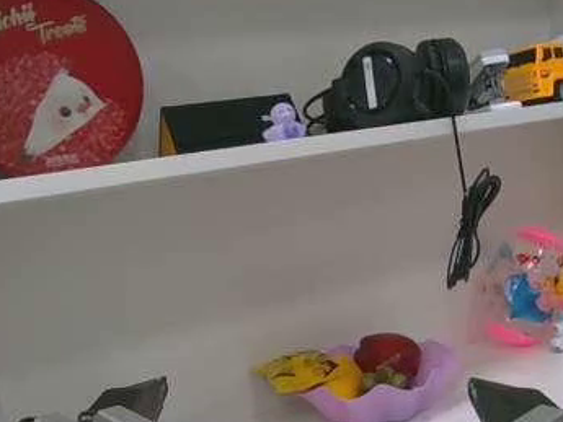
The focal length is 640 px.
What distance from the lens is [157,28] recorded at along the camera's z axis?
815 millimetres

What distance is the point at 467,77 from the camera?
750mm

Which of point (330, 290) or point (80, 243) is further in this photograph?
point (330, 290)

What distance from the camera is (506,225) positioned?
1056 mm

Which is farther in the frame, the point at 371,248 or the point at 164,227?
the point at 371,248

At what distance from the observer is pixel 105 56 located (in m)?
0.714

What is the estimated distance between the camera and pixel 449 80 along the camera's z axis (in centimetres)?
74.4

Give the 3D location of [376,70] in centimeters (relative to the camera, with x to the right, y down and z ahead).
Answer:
(10.6, -15.7, 72.4)

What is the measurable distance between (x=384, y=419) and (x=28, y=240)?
1.530 feet

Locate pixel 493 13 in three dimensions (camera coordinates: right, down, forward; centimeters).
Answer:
(34.6, -32.2, 105.3)

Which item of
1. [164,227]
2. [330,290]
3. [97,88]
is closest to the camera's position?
[97,88]

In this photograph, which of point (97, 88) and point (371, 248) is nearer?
point (97, 88)

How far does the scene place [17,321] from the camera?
28.99 inches

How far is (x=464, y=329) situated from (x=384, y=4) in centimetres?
52.0

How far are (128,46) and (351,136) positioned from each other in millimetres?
275

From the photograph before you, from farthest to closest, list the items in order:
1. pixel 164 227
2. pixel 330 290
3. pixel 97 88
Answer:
pixel 330 290
pixel 164 227
pixel 97 88

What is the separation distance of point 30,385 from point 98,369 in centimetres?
8.0

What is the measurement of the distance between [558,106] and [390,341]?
36.4 centimetres

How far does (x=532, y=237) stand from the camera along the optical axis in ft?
3.165

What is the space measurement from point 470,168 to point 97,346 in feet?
2.065

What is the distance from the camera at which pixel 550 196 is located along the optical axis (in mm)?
1099

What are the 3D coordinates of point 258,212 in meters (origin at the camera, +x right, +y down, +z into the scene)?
(-0.031, 0.003, 0.866)

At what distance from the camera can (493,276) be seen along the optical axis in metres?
0.997
